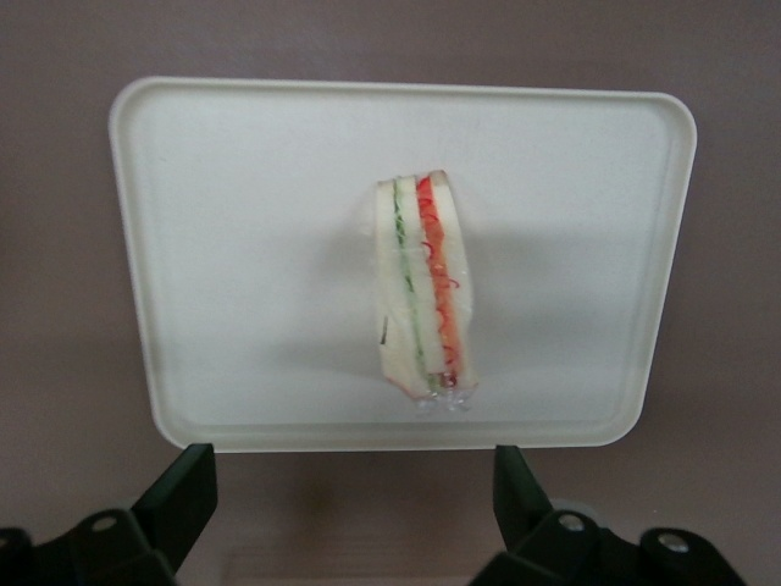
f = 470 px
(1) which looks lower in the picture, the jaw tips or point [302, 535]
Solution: point [302, 535]
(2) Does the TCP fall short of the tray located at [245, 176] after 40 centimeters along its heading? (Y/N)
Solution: N
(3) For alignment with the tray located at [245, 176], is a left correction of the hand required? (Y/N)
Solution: Y
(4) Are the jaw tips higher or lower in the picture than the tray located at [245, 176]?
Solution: lower
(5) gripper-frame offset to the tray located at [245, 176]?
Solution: 8.4 centimeters left, 10.7 centimeters up, 16.8 centimeters forward
